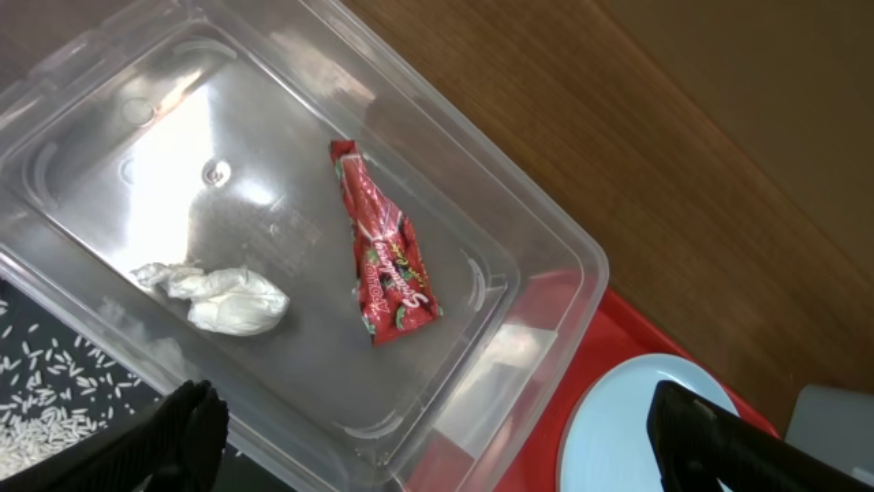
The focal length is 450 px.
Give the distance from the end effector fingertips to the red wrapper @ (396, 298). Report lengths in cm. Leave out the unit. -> 20.2
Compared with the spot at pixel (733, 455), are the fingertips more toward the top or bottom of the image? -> top
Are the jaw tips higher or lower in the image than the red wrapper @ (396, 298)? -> lower
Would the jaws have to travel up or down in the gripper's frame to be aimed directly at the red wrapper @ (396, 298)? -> down
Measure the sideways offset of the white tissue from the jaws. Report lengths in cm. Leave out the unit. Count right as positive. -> -11.1
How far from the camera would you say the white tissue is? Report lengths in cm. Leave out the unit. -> 24.7
